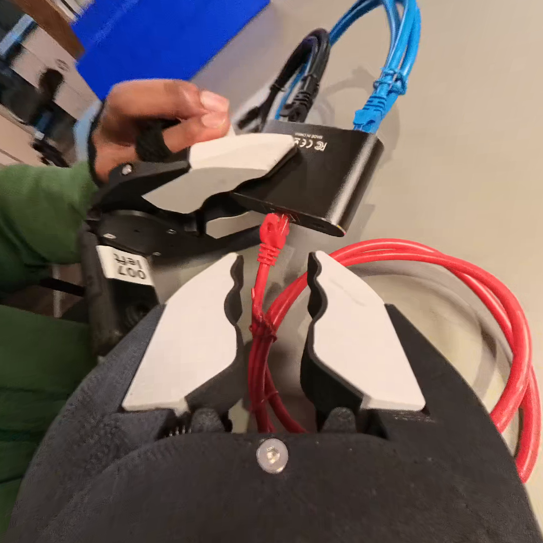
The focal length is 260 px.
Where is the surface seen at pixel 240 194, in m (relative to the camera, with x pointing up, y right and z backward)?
(0.045, -0.018, -0.156)

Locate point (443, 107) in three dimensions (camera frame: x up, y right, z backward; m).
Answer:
(0.128, 0.135, -0.204)

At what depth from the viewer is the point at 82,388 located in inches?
2.63

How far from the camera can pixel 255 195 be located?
0.151 meters

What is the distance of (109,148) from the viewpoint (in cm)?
17.7

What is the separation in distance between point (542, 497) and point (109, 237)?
0.278m

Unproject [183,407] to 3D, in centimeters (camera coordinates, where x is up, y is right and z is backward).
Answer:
(-3.3, -2.1, -6.3)

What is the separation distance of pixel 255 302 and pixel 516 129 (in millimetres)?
208

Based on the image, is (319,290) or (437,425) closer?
(437,425)

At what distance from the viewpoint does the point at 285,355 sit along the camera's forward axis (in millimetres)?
191

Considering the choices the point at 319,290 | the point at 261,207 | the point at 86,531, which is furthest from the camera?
the point at 261,207

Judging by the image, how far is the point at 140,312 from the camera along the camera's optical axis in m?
0.183

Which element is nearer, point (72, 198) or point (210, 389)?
point (210, 389)

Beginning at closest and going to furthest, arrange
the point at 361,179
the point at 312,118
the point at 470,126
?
1. the point at 361,179
2. the point at 470,126
3. the point at 312,118

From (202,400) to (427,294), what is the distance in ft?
0.498

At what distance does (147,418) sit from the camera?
0.199 ft

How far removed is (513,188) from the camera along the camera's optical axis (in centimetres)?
16.2

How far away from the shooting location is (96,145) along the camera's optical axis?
18.4 centimetres

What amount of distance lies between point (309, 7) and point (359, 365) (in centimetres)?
45.2

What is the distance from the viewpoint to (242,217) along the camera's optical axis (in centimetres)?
18.9

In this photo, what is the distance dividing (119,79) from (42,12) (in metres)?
2.588

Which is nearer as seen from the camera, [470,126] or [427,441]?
[427,441]

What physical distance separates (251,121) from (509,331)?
30.5 cm
